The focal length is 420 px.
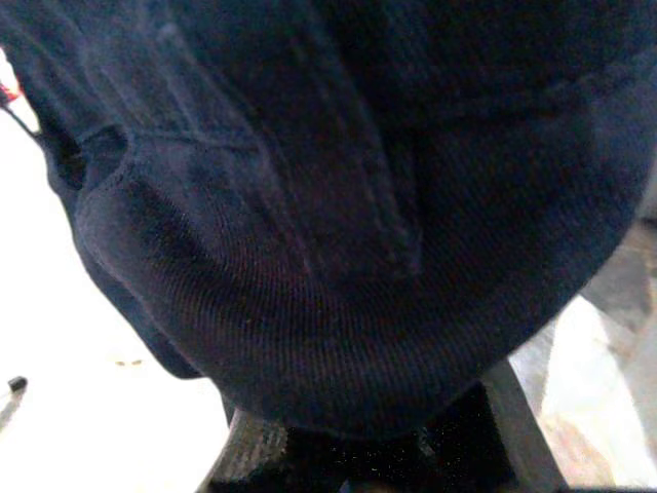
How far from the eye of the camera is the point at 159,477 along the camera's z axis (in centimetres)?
71.5

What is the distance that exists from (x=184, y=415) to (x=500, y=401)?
0.836 metres

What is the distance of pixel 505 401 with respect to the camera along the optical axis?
0.207ft

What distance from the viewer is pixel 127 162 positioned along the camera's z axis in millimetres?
79

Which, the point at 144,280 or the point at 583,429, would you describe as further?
the point at 583,429

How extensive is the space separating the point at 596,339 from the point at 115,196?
39.06 inches

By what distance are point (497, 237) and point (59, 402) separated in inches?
38.69

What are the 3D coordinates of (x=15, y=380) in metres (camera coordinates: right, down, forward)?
(-0.628, 0.280, 0.834)

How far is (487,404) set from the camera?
0.202 ft

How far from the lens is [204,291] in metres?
0.063

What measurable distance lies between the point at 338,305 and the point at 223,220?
0.071 feet

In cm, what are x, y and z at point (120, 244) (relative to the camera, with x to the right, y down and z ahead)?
(-3.6, 0.1, 7.2)

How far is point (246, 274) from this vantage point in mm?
63

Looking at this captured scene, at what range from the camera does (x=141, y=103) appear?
6.7 cm

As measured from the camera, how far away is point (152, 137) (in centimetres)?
7.0

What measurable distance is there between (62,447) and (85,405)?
7.6cm

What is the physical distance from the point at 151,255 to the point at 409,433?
4.9 centimetres

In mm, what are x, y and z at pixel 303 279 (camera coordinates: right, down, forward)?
(-4, 6, 61)

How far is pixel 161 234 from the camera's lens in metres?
0.069

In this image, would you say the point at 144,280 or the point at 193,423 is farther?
the point at 193,423
